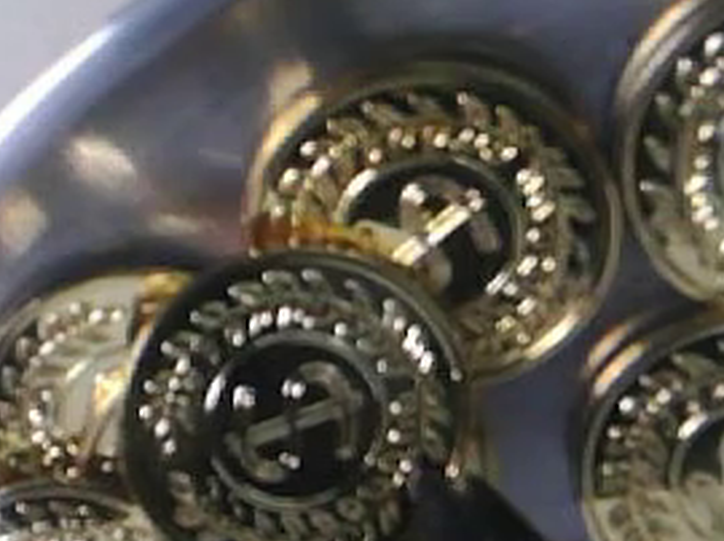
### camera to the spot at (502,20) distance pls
Its depth is about 0.117 m.

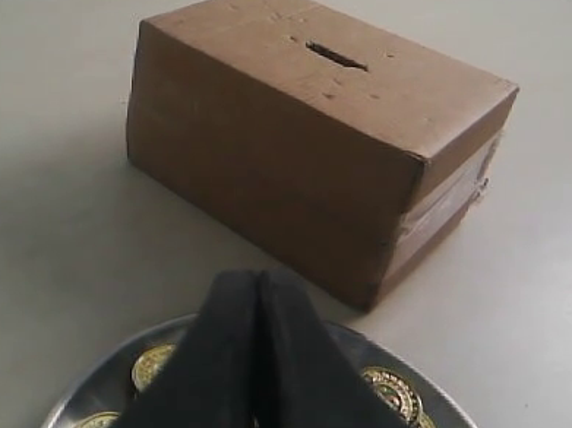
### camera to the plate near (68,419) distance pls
Its depth is about 0.307 m.

